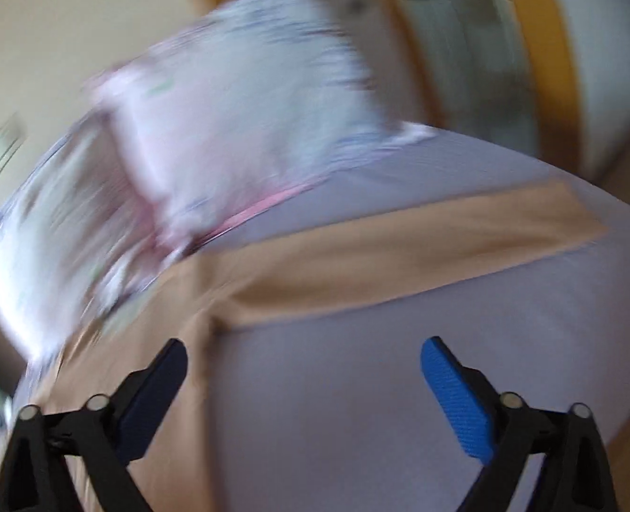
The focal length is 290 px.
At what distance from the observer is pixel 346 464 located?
0.16 meters

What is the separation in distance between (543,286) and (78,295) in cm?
66.0

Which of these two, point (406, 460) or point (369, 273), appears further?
point (369, 273)

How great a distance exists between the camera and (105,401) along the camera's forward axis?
0.07 m

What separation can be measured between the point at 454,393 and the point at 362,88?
1.362ft

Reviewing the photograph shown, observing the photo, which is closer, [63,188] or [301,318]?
[301,318]

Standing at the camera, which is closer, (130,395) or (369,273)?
(130,395)

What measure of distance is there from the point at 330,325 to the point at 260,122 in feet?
0.94

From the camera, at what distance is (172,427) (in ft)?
0.76

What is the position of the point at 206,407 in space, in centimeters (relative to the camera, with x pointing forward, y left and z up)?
(24.7, 10.7, -15.0)

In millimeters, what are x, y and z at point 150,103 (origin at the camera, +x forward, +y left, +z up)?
(374, 267, 254)

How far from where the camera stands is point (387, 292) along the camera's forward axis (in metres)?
0.28

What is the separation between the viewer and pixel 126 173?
0.40 metres

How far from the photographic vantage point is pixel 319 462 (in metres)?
0.17

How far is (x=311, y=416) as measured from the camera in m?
0.21

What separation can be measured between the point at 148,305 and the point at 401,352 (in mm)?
418

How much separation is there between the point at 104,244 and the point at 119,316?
0.452 ft

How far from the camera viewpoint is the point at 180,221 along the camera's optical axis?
0.45 m

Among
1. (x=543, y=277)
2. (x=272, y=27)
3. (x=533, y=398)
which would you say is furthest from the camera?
(x=272, y=27)

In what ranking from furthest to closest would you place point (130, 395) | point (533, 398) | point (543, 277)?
point (543, 277) → point (533, 398) → point (130, 395)

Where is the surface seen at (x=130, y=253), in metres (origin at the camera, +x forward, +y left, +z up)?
(0.419, 0.310, 0.006)

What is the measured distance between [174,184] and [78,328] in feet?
1.11

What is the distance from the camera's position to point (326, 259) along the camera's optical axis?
0.36 meters
